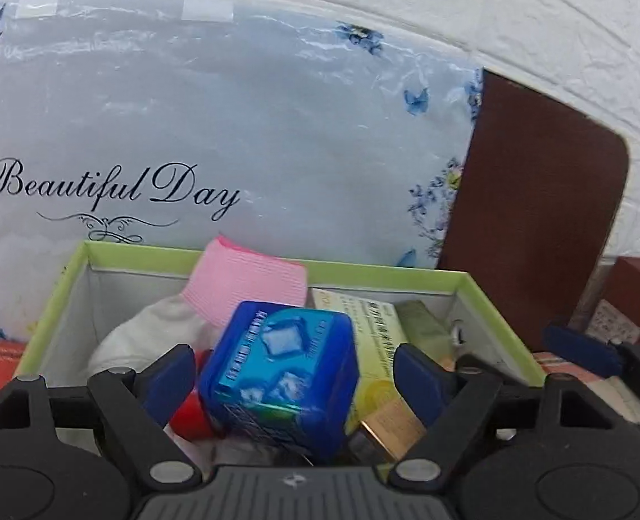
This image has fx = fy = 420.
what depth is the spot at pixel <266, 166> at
25.0 centimetres
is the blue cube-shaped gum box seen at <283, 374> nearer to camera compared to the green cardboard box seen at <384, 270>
yes
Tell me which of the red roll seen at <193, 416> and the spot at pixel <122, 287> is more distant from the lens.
the spot at pixel <122, 287>
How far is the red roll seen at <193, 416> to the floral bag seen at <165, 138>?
15.6 centimetres
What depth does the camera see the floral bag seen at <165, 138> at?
22.7 centimetres
